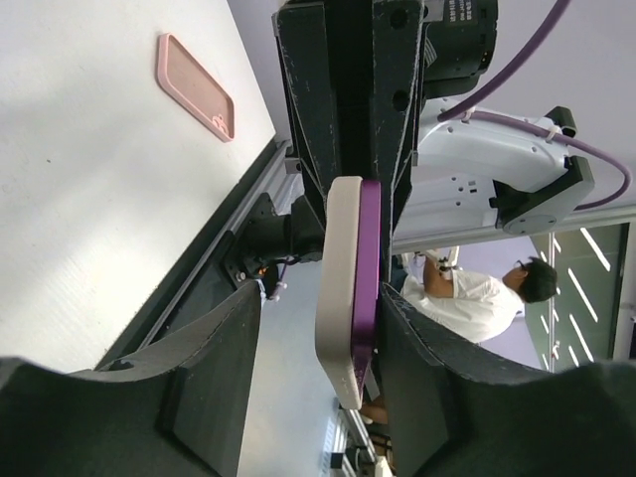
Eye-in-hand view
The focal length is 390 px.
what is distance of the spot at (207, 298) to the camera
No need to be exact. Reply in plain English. The spot at (207, 298) sits about 18in away.
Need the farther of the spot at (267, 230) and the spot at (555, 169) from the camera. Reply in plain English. That would be the spot at (267, 230).
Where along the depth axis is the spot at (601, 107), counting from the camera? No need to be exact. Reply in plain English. The depth is 26in.
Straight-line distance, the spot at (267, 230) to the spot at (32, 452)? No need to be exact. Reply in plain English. 21in or so.
